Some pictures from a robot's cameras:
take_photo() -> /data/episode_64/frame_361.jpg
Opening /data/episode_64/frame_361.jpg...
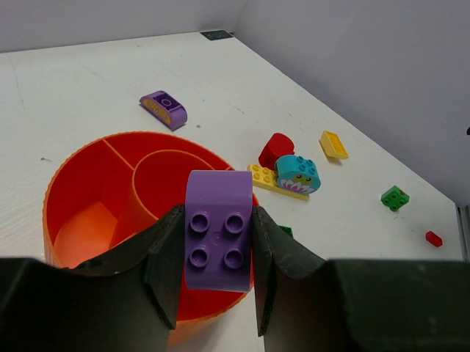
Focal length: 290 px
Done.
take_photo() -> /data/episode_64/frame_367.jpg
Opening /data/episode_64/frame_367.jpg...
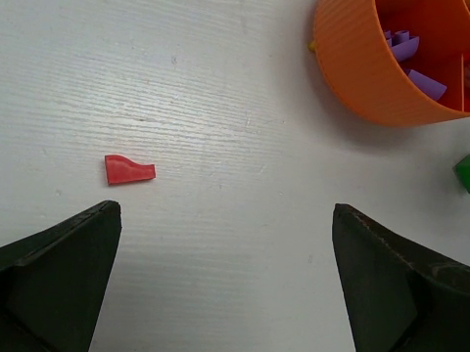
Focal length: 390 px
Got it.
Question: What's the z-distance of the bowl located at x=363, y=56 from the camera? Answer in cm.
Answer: Maybe 24.7 centimeters.

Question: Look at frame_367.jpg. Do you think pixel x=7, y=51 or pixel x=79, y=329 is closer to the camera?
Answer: Pretty sure it's pixel x=79, y=329.

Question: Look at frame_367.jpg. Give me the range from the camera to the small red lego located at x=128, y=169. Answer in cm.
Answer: 26.3 centimeters or so.

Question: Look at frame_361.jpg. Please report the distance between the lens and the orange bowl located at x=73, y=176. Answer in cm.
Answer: I'd say 20.2 centimeters.

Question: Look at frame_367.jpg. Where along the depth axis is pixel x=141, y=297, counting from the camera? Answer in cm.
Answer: I'd say 27.3 centimeters.

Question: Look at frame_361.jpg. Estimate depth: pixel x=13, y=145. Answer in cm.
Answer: Looks like 27.9 centimeters.

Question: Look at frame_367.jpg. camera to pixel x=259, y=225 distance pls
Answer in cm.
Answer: Pixel x=259, y=225 sits about 30.3 centimeters away.

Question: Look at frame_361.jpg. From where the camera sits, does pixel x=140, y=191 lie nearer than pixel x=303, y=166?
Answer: Yes.

